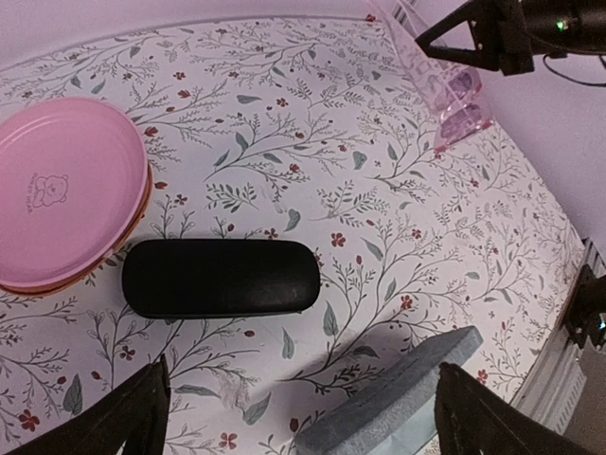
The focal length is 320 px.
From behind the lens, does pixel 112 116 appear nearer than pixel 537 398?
Yes

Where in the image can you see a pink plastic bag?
[456,100]

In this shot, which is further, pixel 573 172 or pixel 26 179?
pixel 573 172

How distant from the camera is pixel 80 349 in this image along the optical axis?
0.201 meters

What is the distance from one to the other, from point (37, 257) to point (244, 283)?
18.0 centimetres

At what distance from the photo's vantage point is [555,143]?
537 millimetres

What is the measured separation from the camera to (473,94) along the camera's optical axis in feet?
0.696

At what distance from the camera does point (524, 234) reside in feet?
1.430

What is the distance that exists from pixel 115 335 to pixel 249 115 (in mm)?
281

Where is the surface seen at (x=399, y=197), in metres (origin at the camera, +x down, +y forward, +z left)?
(-0.031, 0.380, -0.120)

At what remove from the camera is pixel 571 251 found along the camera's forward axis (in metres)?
0.474

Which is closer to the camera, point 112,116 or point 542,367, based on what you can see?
point 112,116

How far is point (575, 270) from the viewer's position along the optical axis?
1.482ft

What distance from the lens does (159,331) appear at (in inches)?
9.09

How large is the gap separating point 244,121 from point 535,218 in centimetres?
50.8

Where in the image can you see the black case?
(220, 277)

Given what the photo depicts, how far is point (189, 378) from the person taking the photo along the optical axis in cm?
22.0

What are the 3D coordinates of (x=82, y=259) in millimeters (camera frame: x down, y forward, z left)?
(29, 216, 172)

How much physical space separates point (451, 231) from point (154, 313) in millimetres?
347
